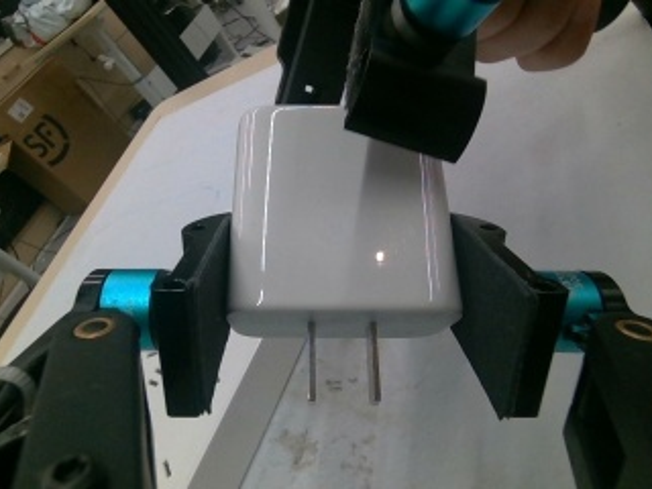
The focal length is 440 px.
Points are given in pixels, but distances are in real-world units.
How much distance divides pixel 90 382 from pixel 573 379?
16.1cm

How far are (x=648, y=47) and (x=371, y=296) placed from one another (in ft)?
0.830

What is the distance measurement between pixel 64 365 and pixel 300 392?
0.535 feet

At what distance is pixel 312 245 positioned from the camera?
9.7 cm

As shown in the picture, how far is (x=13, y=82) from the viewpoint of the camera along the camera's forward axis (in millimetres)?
2412

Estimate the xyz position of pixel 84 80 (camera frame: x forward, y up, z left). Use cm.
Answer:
(265.1, 102.2, 150.2)

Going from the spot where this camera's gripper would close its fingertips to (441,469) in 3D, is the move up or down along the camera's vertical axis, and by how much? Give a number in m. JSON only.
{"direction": "down", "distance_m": 0.074}

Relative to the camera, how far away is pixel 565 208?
0.682 feet

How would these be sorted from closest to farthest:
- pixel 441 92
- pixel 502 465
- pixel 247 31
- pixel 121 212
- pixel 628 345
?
1. pixel 628 345
2. pixel 441 92
3. pixel 502 465
4. pixel 121 212
5. pixel 247 31

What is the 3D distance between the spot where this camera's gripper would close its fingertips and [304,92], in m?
0.084

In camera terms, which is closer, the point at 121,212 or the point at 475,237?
the point at 475,237

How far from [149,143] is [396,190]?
0.522 meters

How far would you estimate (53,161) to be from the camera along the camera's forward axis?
241.3 cm

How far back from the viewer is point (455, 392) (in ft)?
0.585

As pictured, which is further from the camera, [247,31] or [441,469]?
[247,31]

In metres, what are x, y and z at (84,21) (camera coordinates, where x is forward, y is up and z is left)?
(2.263, 1.188, 1.284)

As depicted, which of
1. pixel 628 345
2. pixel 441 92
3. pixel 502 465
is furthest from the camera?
pixel 502 465

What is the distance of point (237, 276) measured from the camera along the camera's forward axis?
9.5 cm

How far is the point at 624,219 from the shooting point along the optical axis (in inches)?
7.53

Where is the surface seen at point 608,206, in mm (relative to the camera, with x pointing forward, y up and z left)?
(198, 16, -122)

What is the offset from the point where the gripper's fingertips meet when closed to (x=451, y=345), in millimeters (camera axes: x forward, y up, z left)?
(78, -35, -50)

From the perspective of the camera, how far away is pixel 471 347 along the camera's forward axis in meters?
0.093

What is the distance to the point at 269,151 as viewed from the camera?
0.355 ft

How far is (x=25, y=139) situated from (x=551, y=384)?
2821 mm

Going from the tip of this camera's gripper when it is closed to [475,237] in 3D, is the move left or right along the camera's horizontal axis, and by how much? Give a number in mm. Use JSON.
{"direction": "right", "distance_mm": 28}

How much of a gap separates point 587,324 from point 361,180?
5.3cm
